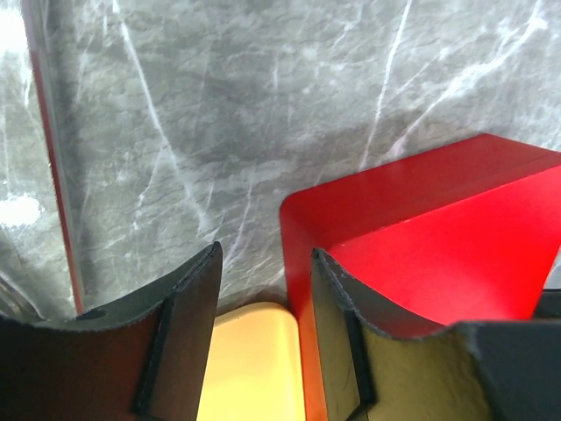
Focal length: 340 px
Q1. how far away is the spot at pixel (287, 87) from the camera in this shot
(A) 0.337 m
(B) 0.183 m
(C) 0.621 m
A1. B

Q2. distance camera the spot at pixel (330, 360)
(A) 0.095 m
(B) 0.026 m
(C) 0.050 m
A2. A

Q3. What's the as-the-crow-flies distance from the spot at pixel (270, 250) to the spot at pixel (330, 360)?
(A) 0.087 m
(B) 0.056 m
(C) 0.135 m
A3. C

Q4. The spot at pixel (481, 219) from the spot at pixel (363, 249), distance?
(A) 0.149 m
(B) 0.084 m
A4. B

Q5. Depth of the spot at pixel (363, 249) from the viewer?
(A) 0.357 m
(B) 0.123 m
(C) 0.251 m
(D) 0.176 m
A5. D

